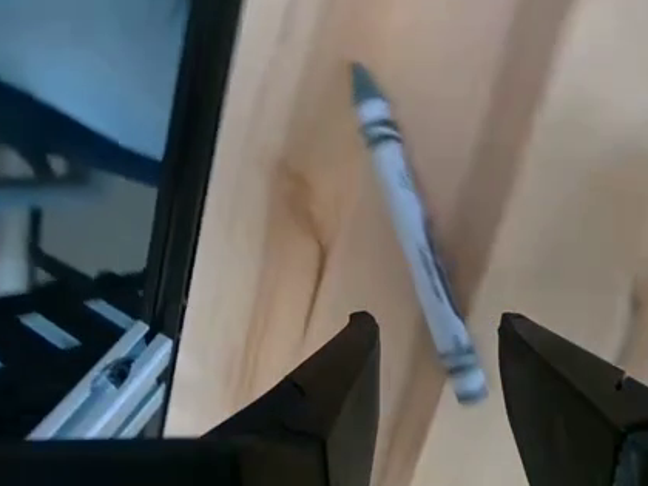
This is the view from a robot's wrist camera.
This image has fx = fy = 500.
<question>What's the distance from my viewpoint to the black metal frame rail @ (205, 155) (metres)? Format: JSON</question>
<answer>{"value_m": 0.169}</answer>
<question>Which has the lower depth value, pixel (287, 196) or pixel (580, 326)? Format: JSON</question>
<answer>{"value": "pixel (580, 326)"}</answer>
<question>Which one is less deep in the scene, pixel (499, 244) or pixel (286, 334)? Format: JSON</question>
<answer>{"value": "pixel (499, 244)"}</answer>
<question>Is pixel (624, 215) less than 0.059 m out from the lens? Format: JSON</question>
<answer>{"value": false}</answer>
<question>Distance from pixel (499, 244) to the black metal frame rail @ (205, 155) (metres)? Format: JSON</question>
<answer>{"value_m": 0.099}</answer>
